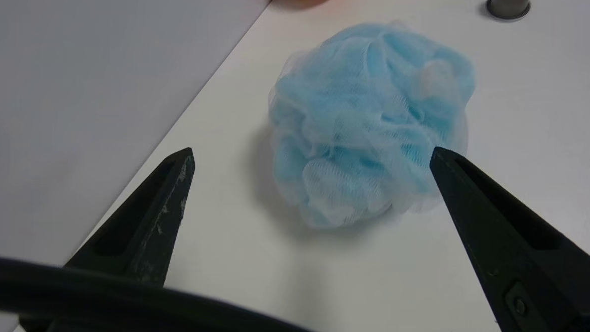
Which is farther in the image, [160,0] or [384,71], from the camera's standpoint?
[160,0]

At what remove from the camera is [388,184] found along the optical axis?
0.664 ft

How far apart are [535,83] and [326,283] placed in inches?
9.32

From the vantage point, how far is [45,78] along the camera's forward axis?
0.22 metres

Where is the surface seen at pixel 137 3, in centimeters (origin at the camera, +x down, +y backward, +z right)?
(-13.4, -25.8, -12.9)

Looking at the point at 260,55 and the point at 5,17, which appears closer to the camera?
the point at 5,17

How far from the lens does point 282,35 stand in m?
0.35

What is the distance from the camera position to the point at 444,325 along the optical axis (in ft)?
0.72

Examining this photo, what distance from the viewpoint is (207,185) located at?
297mm

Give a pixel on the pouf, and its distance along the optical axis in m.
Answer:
(368, 120), 0.187 m

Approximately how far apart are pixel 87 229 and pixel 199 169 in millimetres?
123

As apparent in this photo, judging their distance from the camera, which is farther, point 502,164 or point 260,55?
point 260,55

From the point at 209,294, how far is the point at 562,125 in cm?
30.7

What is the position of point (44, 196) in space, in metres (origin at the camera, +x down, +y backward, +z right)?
(0.025, -0.255, -0.204)

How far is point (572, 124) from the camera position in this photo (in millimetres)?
253

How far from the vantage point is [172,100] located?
0.32 m

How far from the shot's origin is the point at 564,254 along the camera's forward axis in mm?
73

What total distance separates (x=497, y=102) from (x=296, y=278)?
0.22 m
